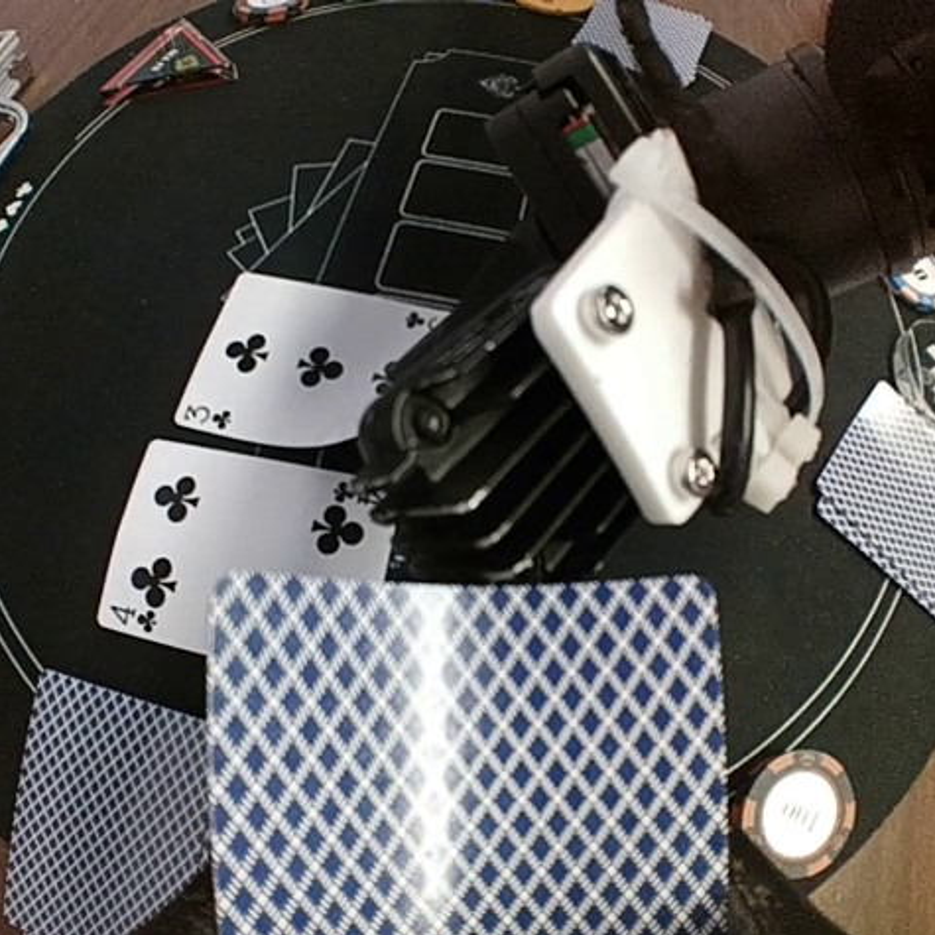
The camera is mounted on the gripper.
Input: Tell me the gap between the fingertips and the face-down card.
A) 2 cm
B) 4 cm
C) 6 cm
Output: B
